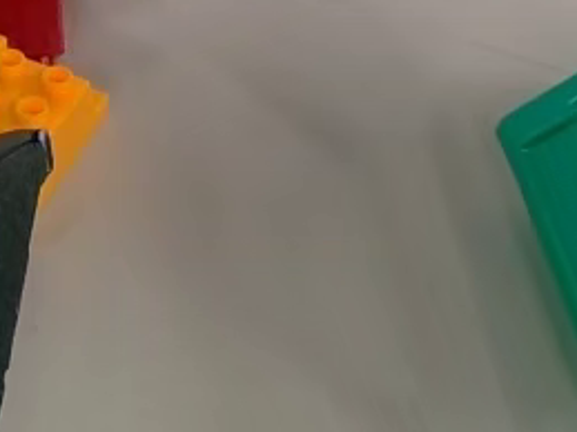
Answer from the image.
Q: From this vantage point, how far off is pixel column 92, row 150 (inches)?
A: 11.6 in.
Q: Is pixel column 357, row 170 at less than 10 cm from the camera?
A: No.
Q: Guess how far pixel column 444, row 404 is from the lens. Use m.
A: 0.256 m.
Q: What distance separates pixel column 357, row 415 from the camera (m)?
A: 0.249 m.
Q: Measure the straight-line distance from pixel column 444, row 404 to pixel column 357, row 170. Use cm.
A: 9.0 cm.
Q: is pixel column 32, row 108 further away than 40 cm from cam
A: No.
